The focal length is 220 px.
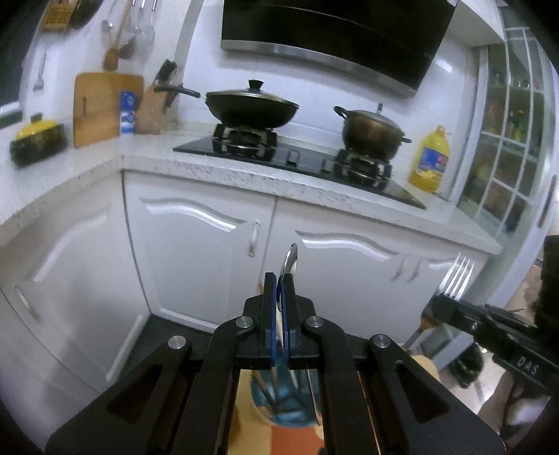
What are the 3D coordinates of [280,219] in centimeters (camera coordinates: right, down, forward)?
(1.1, -2.4, 53.1)

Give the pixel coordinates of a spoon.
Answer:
[290, 259]

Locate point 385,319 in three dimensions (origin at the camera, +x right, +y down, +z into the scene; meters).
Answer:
(0.422, 0.350, 0.708)

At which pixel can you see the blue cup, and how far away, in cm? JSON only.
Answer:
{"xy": [283, 406], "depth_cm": 21.0}

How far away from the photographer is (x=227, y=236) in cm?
56.3

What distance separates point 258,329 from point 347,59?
0.985 metres

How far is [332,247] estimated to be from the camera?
0.559 metres

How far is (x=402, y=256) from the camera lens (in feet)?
1.832

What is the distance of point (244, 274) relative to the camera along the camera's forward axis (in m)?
0.628

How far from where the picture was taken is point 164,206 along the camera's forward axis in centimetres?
53.4

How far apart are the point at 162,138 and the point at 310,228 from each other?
615mm

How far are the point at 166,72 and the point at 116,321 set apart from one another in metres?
0.969

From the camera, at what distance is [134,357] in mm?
623

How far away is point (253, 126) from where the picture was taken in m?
0.632

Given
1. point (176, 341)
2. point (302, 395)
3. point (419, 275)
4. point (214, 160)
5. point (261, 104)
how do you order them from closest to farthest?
point (176, 341)
point (302, 395)
point (214, 160)
point (261, 104)
point (419, 275)

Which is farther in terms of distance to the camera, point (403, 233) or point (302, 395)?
point (403, 233)

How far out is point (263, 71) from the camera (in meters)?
0.797

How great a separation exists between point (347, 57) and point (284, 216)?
2.430 feet

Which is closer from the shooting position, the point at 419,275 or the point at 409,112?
the point at 419,275
